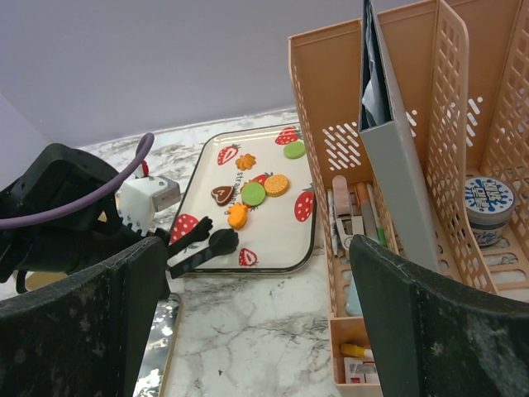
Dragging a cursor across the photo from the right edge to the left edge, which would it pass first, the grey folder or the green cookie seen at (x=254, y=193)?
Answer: the grey folder
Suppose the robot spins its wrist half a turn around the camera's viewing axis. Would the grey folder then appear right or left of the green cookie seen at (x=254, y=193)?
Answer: left
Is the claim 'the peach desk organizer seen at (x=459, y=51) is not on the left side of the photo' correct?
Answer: yes
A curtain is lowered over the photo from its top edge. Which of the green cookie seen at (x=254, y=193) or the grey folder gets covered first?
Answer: the grey folder
